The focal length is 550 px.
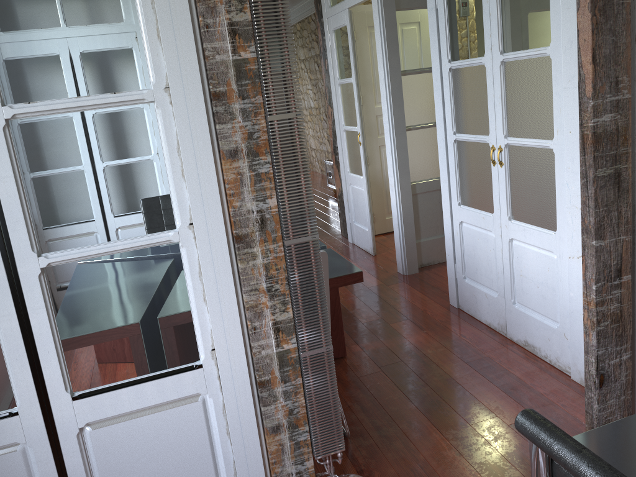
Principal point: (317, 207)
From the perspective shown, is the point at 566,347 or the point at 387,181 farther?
the point at 387,181

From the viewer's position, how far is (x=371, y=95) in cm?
545

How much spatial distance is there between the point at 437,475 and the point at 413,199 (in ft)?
8.48

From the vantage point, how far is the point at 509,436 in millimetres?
2370

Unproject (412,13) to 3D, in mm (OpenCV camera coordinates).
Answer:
(723, -1493, 4225)

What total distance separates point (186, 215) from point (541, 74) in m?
1.83

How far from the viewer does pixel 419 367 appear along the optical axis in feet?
9.94

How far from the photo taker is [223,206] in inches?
68.2

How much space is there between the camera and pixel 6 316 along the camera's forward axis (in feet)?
5.22

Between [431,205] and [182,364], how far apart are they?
10.3 ft

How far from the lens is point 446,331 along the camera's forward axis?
3413 millimetres

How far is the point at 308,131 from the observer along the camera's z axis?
34.9 feet

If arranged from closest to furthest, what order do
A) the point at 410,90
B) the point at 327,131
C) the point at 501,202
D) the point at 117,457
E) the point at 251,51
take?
the point at 251,51 → the point at 117,457 → the point at 501,202 → the point at 410,90 → the point at 327,131

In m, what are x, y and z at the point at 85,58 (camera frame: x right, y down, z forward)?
(-0.66, -0.42, 1.56)

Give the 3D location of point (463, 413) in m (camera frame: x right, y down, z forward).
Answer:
(0.68, 0.96, 2.57)

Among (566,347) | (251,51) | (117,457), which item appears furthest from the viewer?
(566,347)

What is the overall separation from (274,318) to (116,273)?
521 mm

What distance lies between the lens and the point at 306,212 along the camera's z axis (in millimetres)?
1771

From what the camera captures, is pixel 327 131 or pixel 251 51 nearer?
pixel 251 51

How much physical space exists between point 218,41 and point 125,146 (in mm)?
418

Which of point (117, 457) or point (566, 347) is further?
point (566, 347)

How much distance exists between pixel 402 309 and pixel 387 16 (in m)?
2.13

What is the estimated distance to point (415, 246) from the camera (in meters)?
4.44
